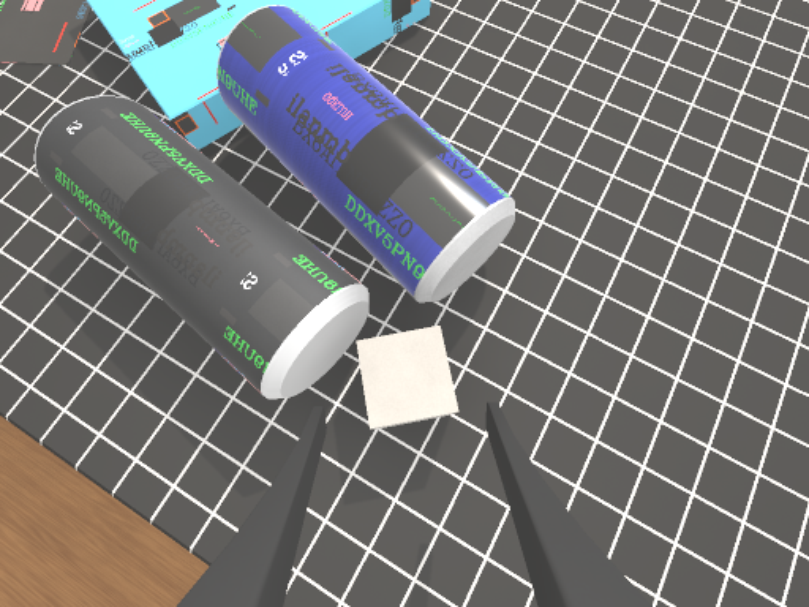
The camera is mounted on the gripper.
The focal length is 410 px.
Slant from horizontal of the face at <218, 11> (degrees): 0 degrees
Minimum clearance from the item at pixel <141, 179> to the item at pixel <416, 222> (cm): 1.1 centimeters
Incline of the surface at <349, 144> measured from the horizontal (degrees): 22 degrees
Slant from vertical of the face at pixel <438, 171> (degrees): 80 degrees
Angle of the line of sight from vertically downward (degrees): 17 degrees
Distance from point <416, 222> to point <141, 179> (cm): 9.6 centimeters
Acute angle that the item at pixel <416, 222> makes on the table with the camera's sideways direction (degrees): 47 degrees
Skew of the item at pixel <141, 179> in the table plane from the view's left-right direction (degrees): 40 degrees
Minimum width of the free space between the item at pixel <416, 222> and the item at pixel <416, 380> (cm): 1.2 centimeters
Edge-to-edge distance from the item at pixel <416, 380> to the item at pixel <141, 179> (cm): 0.7 centimeters
